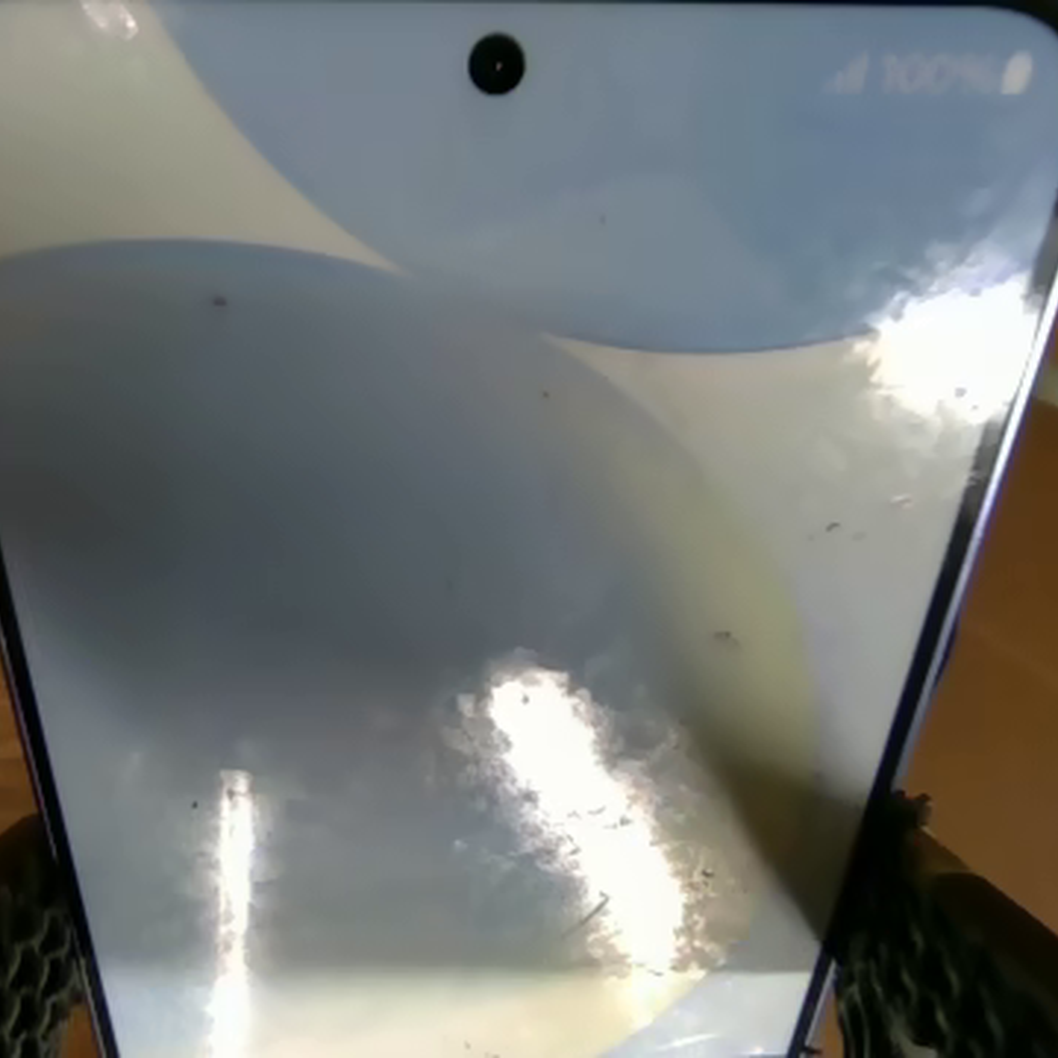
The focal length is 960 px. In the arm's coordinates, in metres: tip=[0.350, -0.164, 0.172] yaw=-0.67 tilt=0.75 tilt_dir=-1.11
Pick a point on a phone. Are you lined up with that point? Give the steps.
Phone: at (506, 589)
Where the gripper would land if lowered straight down: (413, 868)
Offset right in the picture ≈ 0.007 m
Offset up in the picture ≈ 0.038 m
Picture right, in the arm's axes = (cos(yaw), sin(yaw)) = (cos(-0.67), sin(-0.67)) = (0.784, -0.621)
Picture up, in the arm's axes = (-sin(yaw), cos(yaw)) = (0.621, 0.784)
Move = offset right × picture right + offset up × picture up = 0.007 × (0.784, -0.621) + 0.038 × (0.621, 0.784) = (0.029, 0.025) m
Goal = tip + move = (0.350, -0.164) + (0.029, 0.025) = (0.379, -0.139) m
Length of the move = √(0.029² + 0.025²) = 0.038 m
Lined up (within 0.02 m)? 0.038 ≥ 0.02, so no
